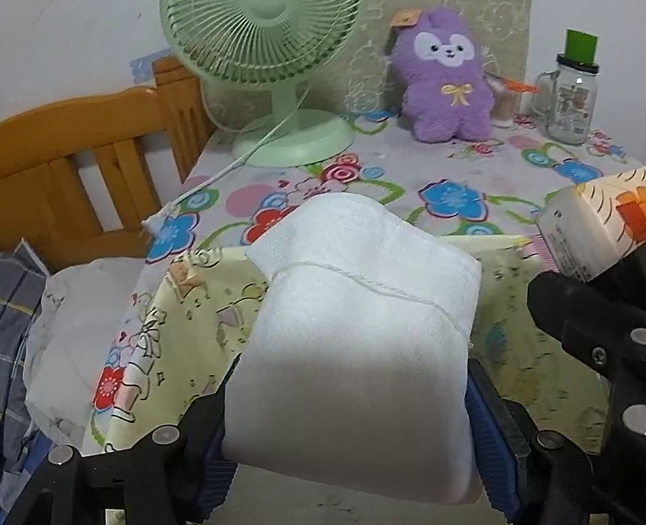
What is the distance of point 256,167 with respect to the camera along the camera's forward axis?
0.49m

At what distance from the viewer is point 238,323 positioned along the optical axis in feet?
0.75

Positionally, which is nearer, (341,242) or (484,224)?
(341,242)

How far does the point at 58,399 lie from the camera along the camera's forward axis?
1.167 ft

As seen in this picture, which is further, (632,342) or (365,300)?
(365,300)

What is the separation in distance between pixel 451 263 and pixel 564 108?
54.0 cm

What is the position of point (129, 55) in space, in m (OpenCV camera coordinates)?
(-0.336, -0.347, 0.517)

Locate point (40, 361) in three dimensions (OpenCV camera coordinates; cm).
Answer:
(-37.6, 12.9, 38.9)

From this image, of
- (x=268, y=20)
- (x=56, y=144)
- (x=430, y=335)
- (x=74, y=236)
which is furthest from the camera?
(x=74, y=236)

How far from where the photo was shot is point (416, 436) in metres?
0.09

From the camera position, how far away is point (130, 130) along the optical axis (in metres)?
0.58

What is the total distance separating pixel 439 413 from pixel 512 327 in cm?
12.9

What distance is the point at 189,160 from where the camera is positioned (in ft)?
2.01

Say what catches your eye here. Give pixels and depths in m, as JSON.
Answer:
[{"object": "green desk fan", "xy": [264, 35], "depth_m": 0.334}, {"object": "pale yellow fabric bin", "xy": [530, 345], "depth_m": 0.175}, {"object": "purple plush toy", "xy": [447, 83], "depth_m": 0.467}, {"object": "green lid", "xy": [582, 47], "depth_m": 0.404}]

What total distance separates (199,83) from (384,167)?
1.111 feet

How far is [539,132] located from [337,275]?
0.60 m

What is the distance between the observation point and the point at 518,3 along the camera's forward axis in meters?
0.48

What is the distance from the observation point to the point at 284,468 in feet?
0.26
